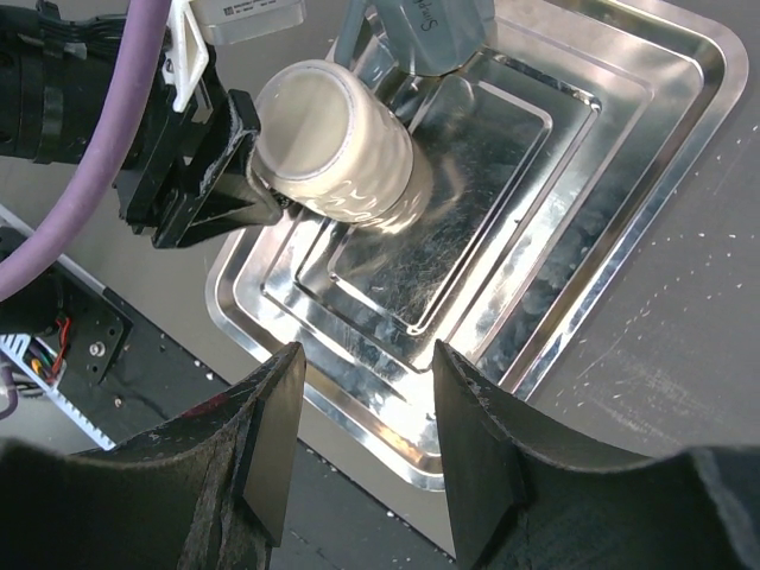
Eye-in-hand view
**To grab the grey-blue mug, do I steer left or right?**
Right

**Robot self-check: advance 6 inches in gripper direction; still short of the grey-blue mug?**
Yes

